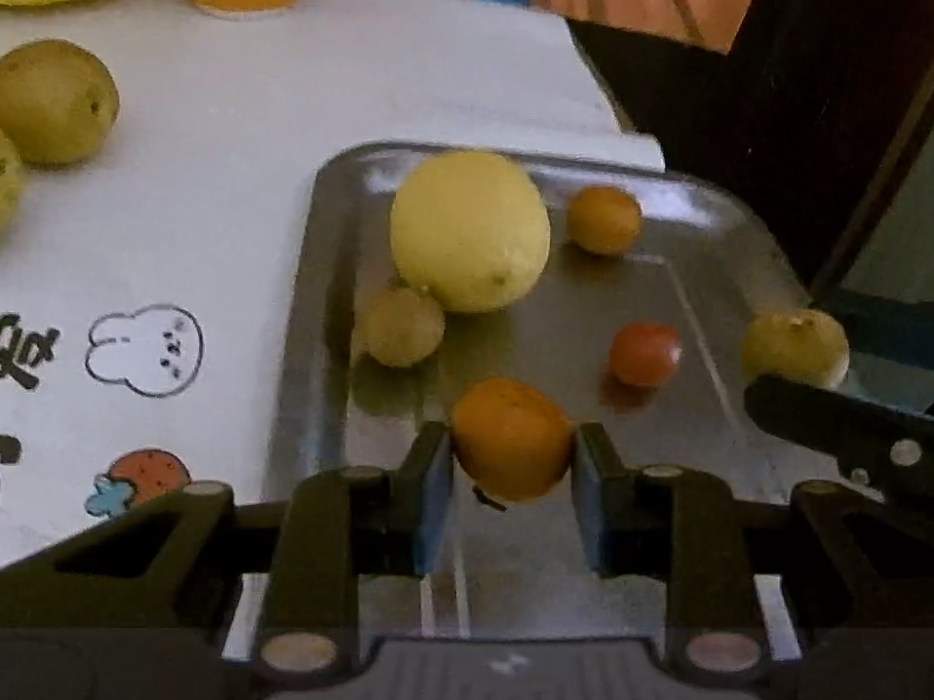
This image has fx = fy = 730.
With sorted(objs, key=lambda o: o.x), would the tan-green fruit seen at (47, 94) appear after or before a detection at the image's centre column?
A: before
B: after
A
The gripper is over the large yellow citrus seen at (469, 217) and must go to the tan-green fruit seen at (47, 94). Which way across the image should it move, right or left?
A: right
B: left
B
